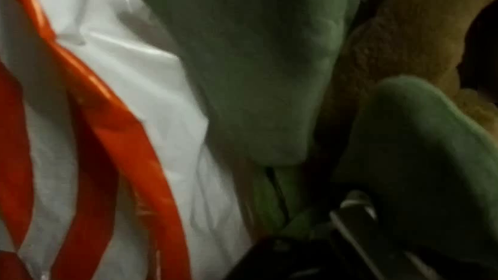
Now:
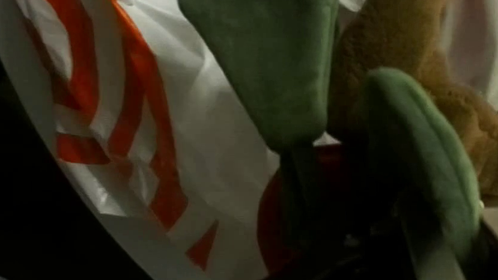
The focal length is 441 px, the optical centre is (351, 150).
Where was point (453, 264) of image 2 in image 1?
on the gripper
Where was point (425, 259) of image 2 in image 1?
on the gripper
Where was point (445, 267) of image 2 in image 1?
on the gripper
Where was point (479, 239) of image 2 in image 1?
on the gripper
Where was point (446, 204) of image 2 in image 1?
on the gripper
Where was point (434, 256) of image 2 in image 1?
on the gripper
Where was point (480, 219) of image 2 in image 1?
on the gripper
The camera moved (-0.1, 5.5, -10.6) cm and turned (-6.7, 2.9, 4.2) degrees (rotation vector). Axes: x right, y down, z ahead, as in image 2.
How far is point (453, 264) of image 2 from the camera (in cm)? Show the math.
Same point in image 1: it moves with the camera, so can't triangulate
Depth by eye: about 10.0 cm
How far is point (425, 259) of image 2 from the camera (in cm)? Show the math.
Same point in image 1: it moves with the camera, so can't triangulate
Depth by eye: about 10.2 cm
